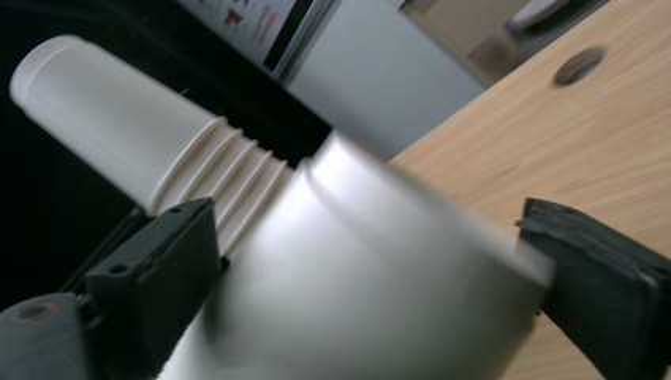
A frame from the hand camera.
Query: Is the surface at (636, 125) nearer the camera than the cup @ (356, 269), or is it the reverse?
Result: Going with the cup @ (356, 269).
